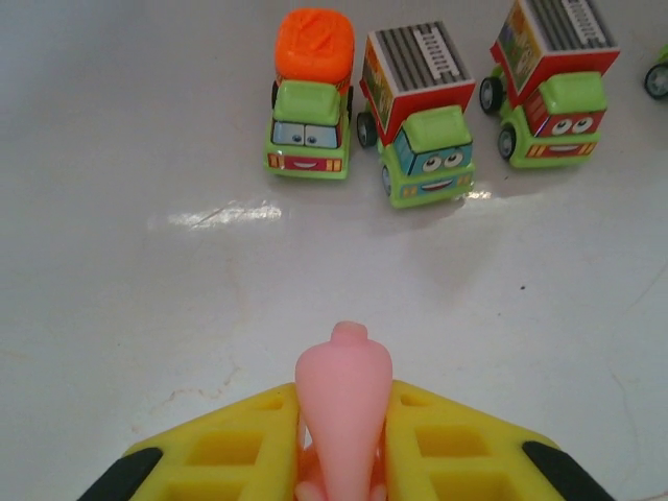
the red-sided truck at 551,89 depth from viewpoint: 0.13 metres
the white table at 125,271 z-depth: 0.13 metres
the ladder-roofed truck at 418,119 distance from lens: 0.12 metres
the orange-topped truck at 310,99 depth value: 0.13 metres
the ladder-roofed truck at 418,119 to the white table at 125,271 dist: 0.11 metres
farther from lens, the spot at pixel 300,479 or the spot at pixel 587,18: the spot at pixel 587,18
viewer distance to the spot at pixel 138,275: 0.13 metres
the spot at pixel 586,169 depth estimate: 0.15 metres
